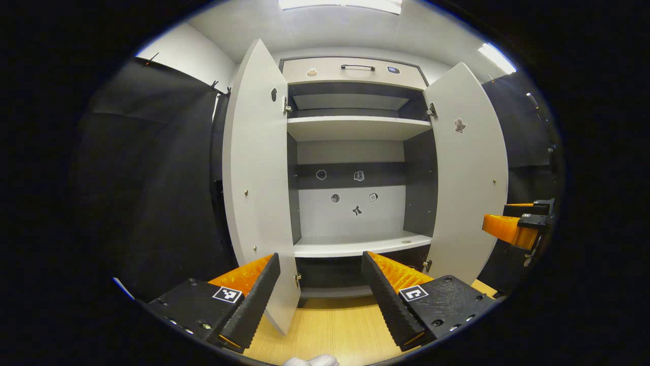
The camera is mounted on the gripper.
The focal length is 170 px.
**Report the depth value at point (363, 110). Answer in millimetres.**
Roughly 587 millimetres from the viewpoint.

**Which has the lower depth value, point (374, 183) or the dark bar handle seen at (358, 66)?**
The dark bar handle seen at (358, 66), I think.

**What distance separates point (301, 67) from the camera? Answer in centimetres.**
It's 35.2 centimetres away.

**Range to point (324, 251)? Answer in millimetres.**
Looks like 425 millimetres.

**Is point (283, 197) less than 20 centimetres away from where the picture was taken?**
No.

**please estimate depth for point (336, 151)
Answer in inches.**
About 24.4 inches.

